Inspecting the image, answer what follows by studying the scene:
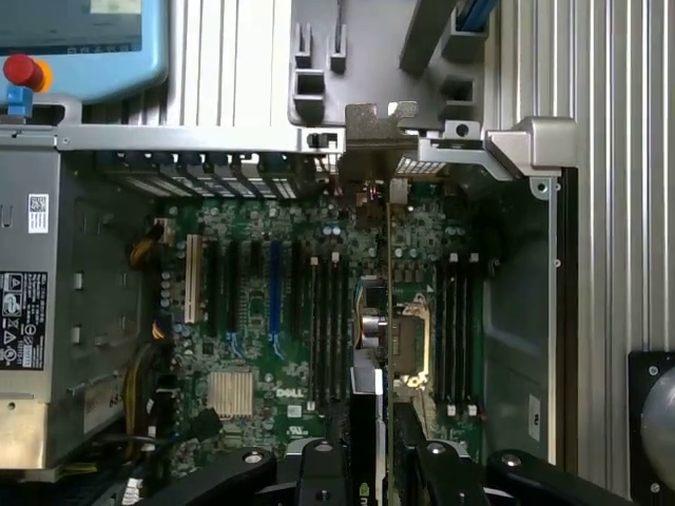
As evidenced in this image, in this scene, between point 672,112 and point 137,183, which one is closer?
point 137,183

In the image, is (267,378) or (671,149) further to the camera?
(671,149)

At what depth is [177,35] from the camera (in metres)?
0.441

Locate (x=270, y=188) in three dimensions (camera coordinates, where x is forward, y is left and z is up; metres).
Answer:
(0.359, 0.057, 0.060)

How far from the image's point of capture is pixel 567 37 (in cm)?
44.6

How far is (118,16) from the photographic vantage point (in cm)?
40.7

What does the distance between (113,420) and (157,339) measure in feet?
0.250

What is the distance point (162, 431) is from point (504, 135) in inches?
15.46

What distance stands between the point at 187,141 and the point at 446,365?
1.017ft

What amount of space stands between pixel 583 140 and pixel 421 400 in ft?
1.063

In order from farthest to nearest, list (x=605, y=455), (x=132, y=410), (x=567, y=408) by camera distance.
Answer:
(x=605, y=455) > (x=132, y=410) > (x=567, y=408)

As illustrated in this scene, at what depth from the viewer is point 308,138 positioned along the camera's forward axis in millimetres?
268

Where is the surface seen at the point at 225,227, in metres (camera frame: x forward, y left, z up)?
(0.418, 0.112, 0.031)

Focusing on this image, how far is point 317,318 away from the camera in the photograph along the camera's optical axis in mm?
412

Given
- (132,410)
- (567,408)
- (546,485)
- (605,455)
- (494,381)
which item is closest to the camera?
(546,485)

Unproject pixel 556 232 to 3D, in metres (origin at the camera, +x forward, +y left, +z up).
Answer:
(0.269, -0.143, 0.017)

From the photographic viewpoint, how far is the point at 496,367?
38.1 centimetres

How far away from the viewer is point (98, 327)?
0.320m

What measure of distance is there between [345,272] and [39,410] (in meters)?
0.264

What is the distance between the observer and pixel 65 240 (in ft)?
0.918

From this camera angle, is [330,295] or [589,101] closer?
[330,295]

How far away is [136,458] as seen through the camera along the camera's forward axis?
13.77 inches

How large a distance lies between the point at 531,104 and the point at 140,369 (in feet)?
1.506
